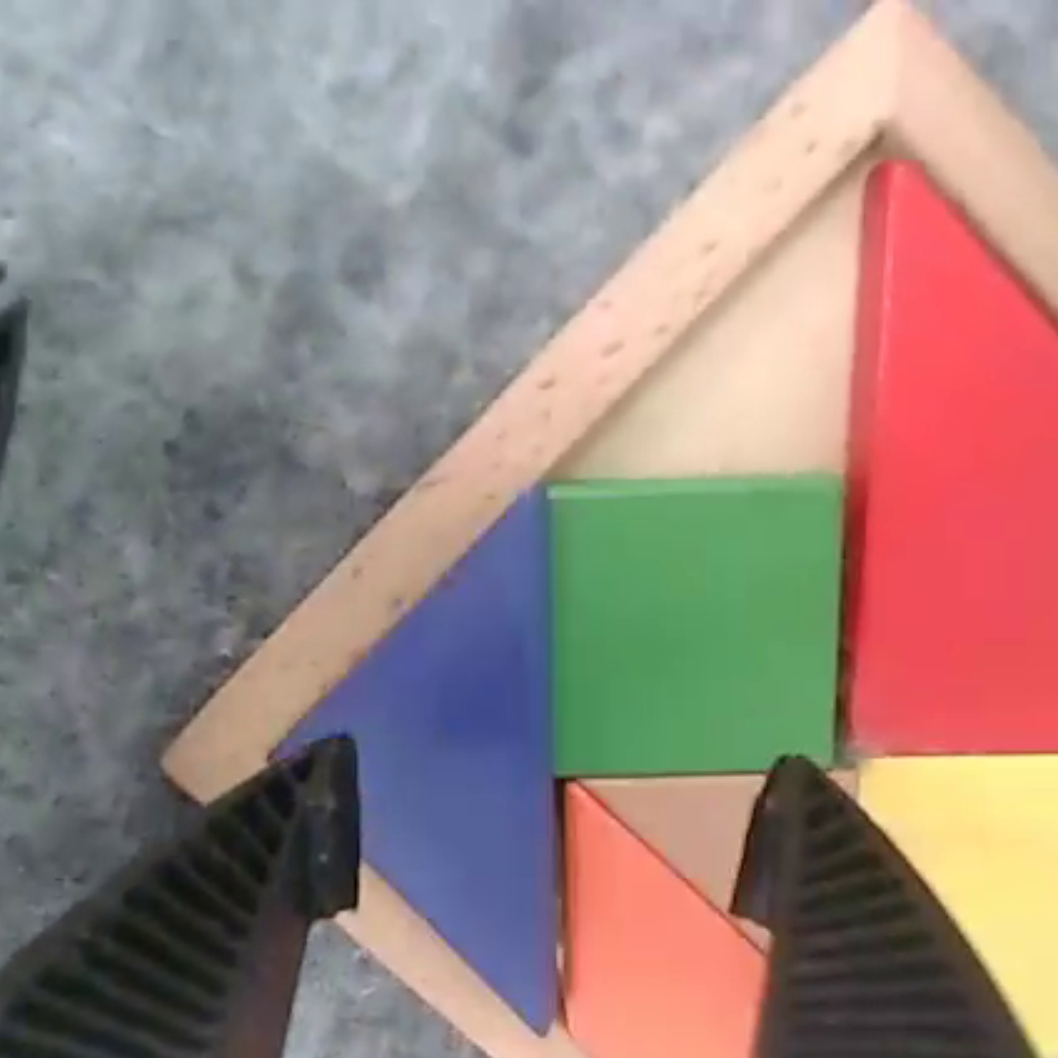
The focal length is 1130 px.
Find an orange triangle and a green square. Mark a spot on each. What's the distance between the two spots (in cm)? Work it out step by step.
Orange triangle: pixel (650, 986), depth ≈ 14.5 cm
Green square: pixel (694, 622), depth ≈ 13.6 cm
Offset across the image ≈ 4.7 cm
Depth offset = 14.5 − 13.6 = 0.9 cm
Distance = √(offset across the image² + depth offset²) = √(4.7² + 0.9²) = 4.8 cm
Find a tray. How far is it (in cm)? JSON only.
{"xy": [627, 350], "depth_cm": 13.2}
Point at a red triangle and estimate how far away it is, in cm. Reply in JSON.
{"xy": [1026, 475], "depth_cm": 13.1}
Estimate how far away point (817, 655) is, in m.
0.136
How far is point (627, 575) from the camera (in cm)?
13.6
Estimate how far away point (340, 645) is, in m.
0.140
